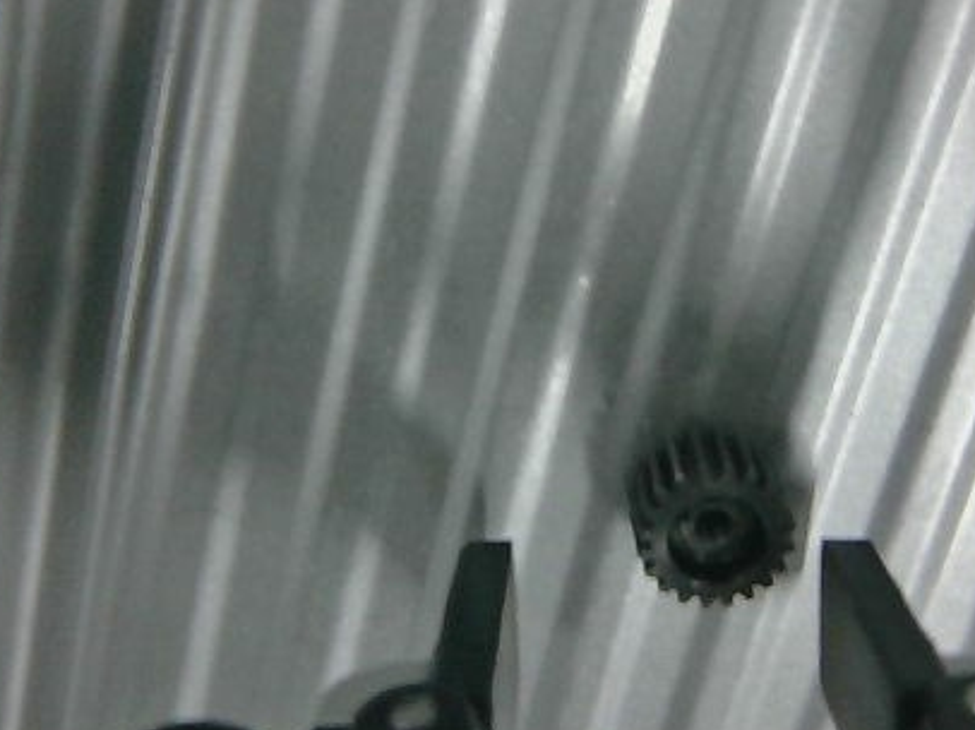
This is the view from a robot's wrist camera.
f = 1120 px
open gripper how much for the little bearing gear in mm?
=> 20 mm.
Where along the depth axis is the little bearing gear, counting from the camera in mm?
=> 144 mm.
